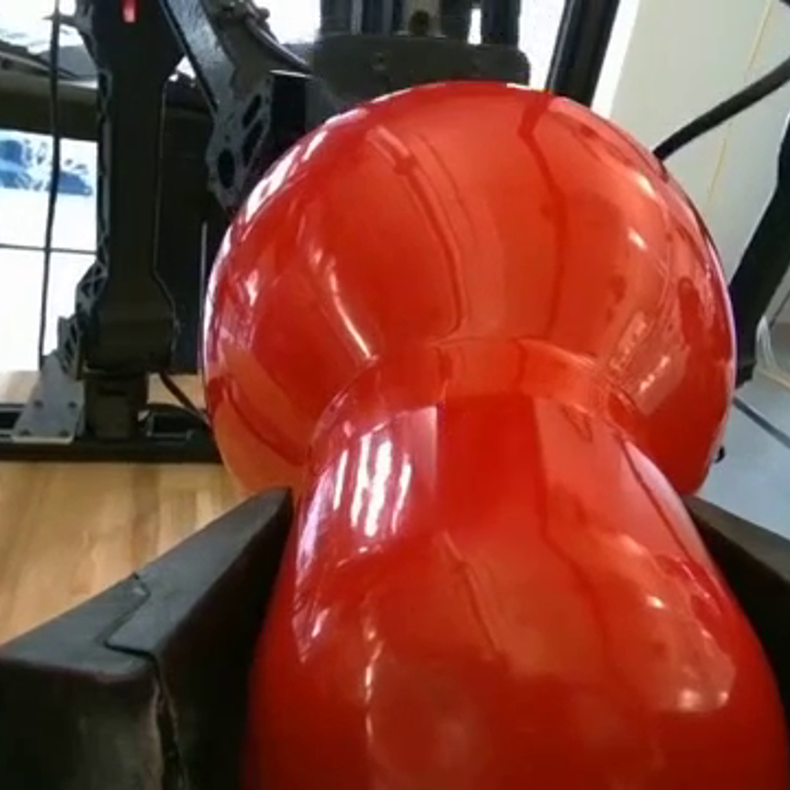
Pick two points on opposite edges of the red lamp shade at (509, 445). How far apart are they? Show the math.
Physical size: about 8.1 cm
Endpoints: (234, 473), (722, 425)
Size in pixels = sqrt((722 - 234)^2 + (473 - 425)^2) = 490 px
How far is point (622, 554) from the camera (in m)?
0.067
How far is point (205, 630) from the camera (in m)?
0.070
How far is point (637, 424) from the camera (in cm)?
10.0
